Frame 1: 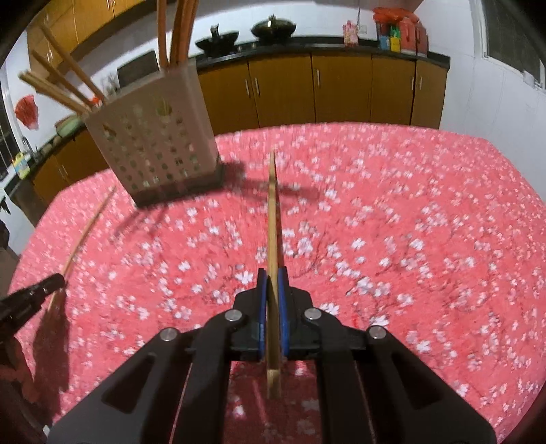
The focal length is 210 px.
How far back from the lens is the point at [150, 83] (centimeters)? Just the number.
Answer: 13.0
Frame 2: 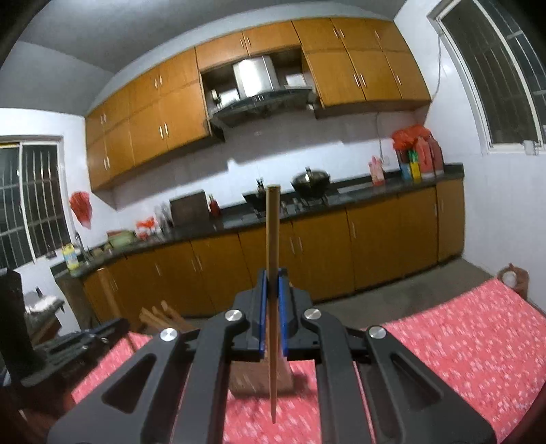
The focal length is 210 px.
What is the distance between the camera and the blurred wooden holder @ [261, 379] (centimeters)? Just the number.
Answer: 28.9
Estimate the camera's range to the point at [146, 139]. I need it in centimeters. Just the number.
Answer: 155.3
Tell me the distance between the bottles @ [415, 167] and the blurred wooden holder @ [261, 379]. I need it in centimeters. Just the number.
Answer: 198.1
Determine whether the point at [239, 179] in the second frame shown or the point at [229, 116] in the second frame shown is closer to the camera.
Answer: point at [229, 116] in the second frame shown
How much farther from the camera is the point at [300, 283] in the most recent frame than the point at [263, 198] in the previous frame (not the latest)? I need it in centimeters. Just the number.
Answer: 128.3
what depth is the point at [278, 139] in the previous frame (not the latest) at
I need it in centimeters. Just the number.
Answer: 29.9
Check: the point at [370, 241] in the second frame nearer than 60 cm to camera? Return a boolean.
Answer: False
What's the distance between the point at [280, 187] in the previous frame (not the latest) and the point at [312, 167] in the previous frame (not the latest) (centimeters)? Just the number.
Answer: 5.3
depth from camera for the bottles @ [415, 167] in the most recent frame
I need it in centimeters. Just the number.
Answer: 154.8
